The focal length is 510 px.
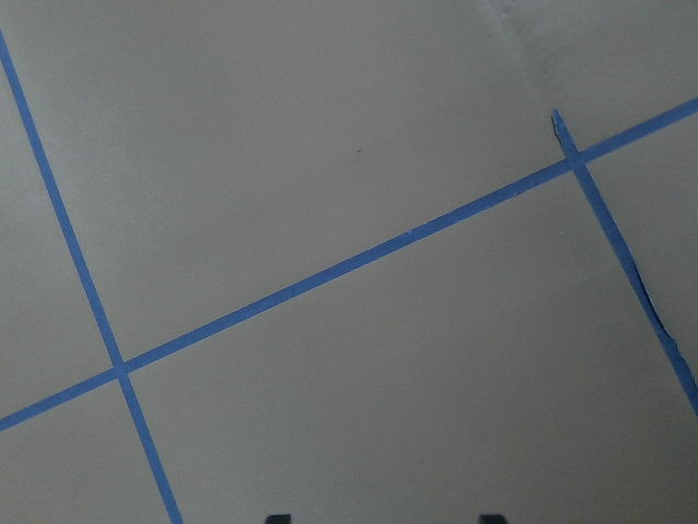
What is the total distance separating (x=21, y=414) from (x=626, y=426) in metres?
0.50

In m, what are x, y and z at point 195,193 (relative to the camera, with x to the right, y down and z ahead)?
(-0.130, -0.060, 0.429)

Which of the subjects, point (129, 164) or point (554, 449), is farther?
point (129, 164)

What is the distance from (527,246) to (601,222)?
55mm

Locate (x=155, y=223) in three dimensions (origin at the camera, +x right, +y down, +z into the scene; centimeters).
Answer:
(-16.6, -3.6, 43.4)

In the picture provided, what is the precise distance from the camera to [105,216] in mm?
442

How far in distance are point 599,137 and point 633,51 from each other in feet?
0.22

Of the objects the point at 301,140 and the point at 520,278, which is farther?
the point at 301,140

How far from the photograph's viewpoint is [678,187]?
36.6 cm

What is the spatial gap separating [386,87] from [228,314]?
0.22 metres

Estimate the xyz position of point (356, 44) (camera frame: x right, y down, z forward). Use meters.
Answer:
(0.005, -0.179, 0.412)

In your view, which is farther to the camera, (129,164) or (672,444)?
(129,164)

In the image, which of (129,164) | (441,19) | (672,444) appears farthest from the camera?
(129,164)

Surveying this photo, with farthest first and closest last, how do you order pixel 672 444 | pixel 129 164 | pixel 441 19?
pixel 129 164, pixel 441 19, pixel 672 444

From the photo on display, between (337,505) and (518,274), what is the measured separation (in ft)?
0.74

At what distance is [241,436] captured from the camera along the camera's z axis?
0.41 meters

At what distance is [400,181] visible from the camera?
40.0 cm

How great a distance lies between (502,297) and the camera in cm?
38.3

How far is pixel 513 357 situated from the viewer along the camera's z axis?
38.0cm

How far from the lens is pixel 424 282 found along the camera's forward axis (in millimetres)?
393

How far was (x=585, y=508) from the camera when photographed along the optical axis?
36.6cm

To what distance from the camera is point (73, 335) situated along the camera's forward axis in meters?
0.44

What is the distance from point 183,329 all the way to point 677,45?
1.444 feet
